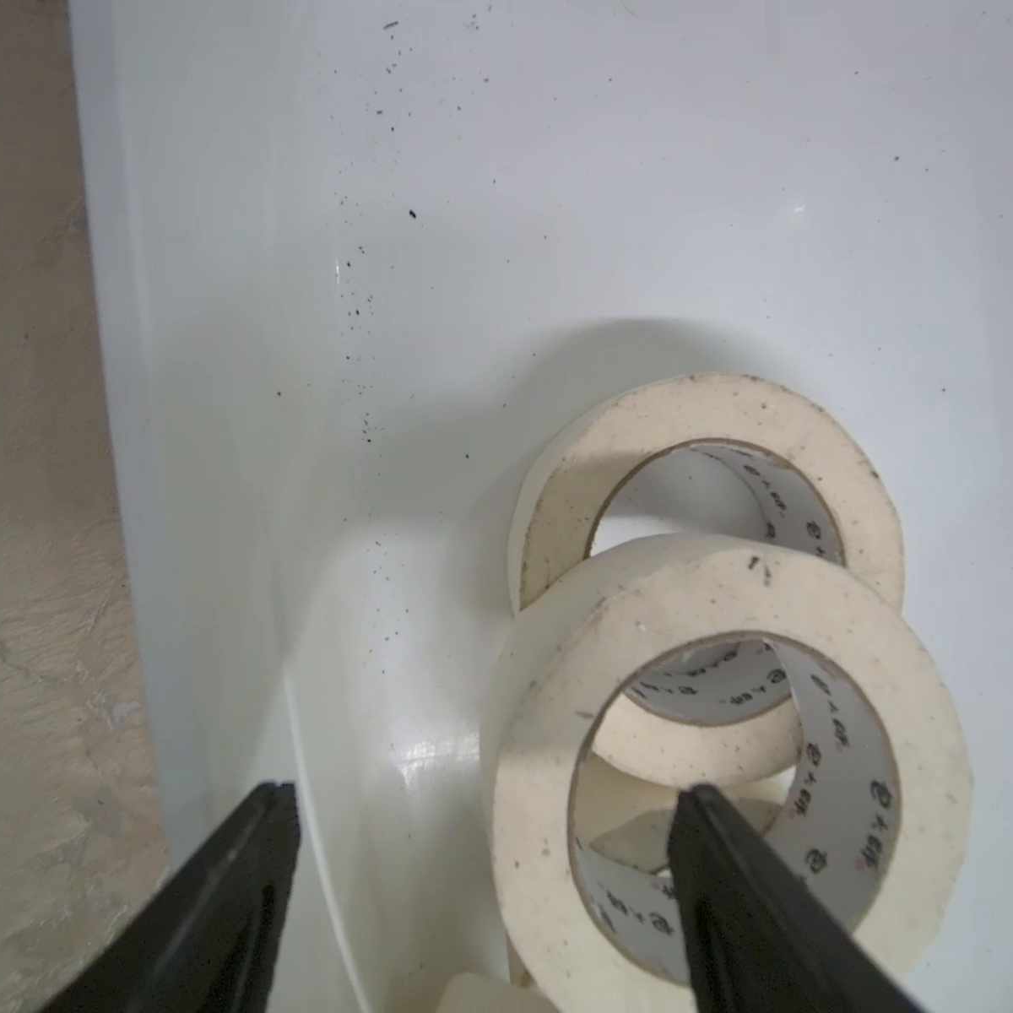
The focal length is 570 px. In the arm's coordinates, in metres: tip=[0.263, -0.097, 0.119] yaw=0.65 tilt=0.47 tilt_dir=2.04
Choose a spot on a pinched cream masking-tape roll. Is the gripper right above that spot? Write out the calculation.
Pinched cream masking-tape roll: at (868, 831)
Going straight down, the gripper lands at: (467, 648)
Offset right in the picture ≈ 0.096 m
Offset up in the picture ≈ -0.029 m
Picture right, in the arm's axes = (cos(yaw), sin(yaw)) = (cos(0.65), sin(0.65)) = (0.796, 0.605)
Picture up, in the arm's axes = (-sin(yaw), cos(yaw)) = (-0.605, 0.796)
Move = offset right × picture right + offset up × picture up = 0.096 × (0.796, 0.605) + (-0.029) × (-0.605, 0.796) = (0.094, 0.035) m
Target = tip + move = (0.263, -0.097) + (0.094, 0.035) = (0.357, -0.062) m
Distance to move = √(0.094² + 0.035²) = 0.100 m
Lined up (within 0.02 m)? 0.100 ≥ 0.02, so no
